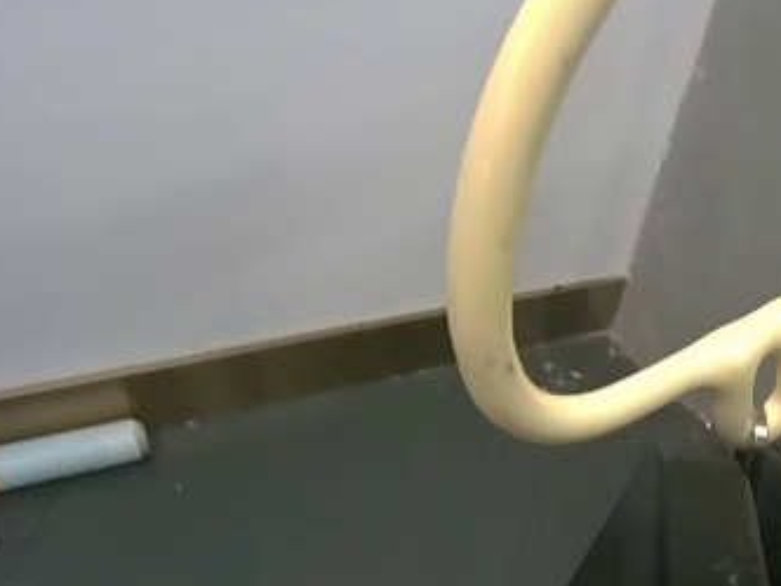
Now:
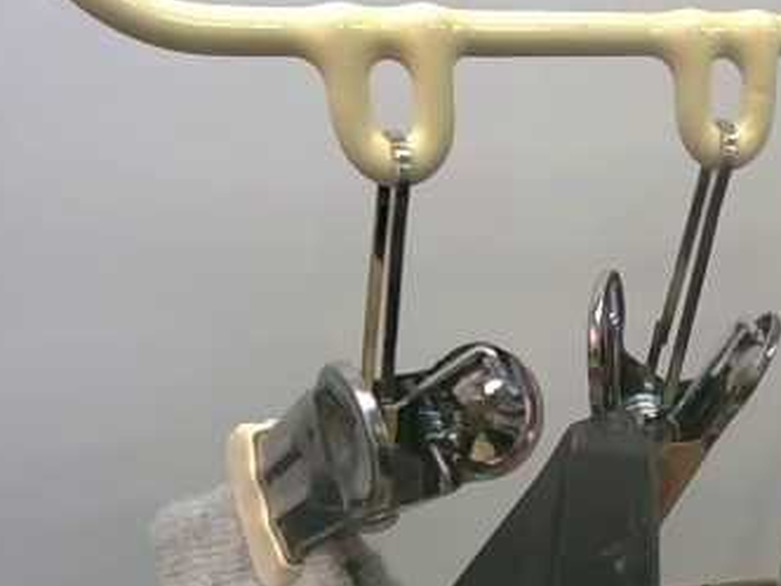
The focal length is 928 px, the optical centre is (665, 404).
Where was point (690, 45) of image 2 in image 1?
moved
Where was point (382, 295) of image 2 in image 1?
moved
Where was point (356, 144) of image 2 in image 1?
moved
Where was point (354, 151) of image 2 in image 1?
moved
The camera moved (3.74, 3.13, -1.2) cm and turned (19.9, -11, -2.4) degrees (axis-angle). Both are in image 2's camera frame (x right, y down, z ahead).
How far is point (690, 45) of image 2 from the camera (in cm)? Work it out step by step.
Match in image 1: it moved, so can't triangulate
Estimated depth ≈ 12.8 cm
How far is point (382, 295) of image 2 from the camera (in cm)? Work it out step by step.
Match in image 1: it moved, so can't triangulate
Estimated depth ≈ 15.1 cm
